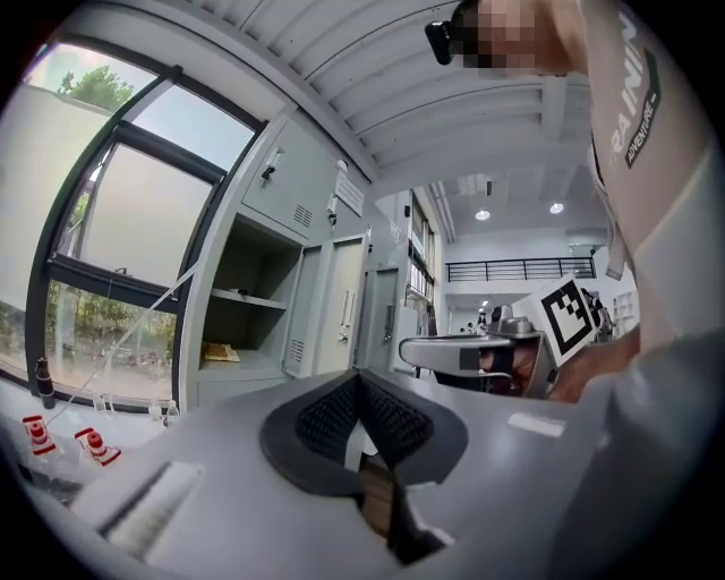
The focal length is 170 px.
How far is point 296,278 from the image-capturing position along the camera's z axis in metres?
0.546

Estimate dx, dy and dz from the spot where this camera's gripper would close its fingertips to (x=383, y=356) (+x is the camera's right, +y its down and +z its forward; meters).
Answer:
(0.080, 0.204, 0.508)

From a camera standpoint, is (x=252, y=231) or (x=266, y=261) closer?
(x=252, y=231)

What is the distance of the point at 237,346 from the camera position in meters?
0.644

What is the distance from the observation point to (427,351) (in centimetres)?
15.0

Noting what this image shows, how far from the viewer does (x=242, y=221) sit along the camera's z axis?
1.341ft

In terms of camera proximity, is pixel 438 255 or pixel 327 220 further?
pixel 438 255

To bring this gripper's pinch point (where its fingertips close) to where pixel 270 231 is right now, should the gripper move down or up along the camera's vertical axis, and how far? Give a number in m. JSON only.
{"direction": "up", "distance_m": 0.225}

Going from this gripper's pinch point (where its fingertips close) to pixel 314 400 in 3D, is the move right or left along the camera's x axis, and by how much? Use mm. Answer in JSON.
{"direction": "left", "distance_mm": 28}

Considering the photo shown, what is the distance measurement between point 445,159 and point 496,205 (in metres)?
5.484

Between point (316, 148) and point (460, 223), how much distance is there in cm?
756.5

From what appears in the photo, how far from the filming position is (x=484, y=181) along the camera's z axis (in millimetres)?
4079

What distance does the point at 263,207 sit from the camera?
0.437 m

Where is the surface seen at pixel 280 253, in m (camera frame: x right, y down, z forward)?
(-0.330, -0.145, 0.664)

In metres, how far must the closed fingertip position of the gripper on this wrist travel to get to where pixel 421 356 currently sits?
0.066

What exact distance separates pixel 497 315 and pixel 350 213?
75.7 centimetres

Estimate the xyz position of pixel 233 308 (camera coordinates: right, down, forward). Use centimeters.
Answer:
(-58.8, 9.6, 69.2)

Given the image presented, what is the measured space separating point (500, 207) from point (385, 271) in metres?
6.999

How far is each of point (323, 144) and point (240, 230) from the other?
1302 millimetres

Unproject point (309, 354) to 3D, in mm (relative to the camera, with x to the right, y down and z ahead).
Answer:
(-138, 181, 444)

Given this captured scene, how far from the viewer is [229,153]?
2.793ft

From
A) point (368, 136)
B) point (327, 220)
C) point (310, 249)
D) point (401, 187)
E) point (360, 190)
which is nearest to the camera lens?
point (310, 249)

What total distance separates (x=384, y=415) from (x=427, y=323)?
131.28 inches

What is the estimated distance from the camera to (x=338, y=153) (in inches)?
53.92

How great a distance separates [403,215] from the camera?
2.719 metres

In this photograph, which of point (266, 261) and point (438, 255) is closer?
point (266, 261)

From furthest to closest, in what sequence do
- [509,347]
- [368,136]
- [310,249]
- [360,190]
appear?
[368,136] → [360,190] → [310,249] → [509,347]
